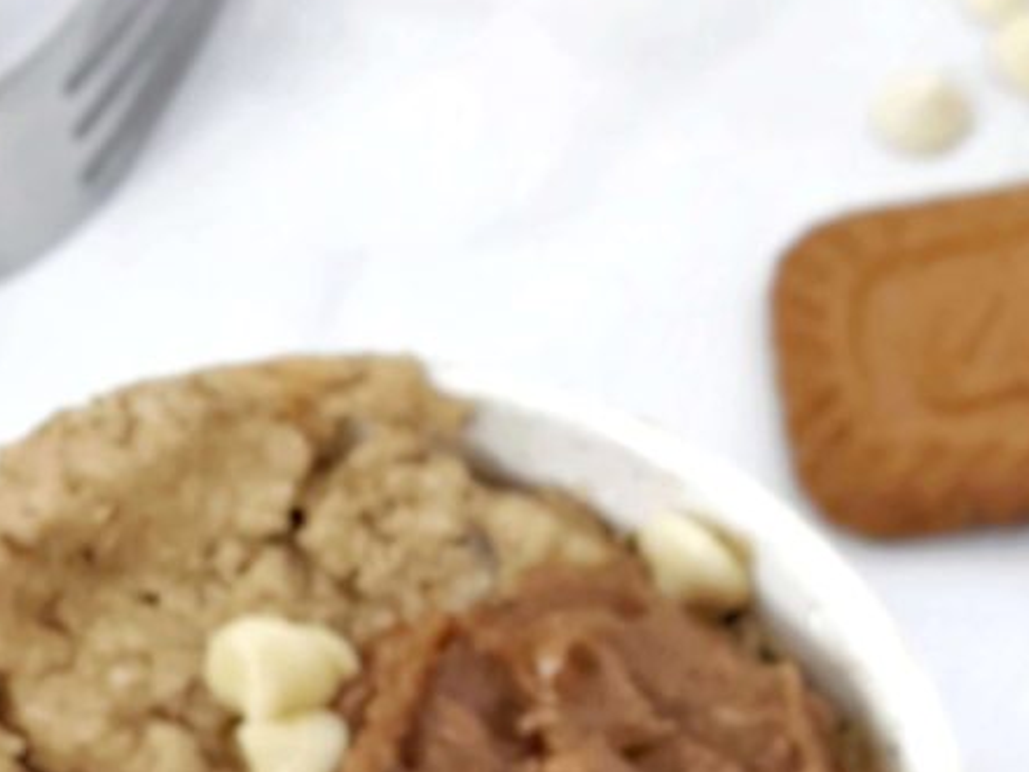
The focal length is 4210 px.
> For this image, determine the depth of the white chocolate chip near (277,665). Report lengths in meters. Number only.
0.29
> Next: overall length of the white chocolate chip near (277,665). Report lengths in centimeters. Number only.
1
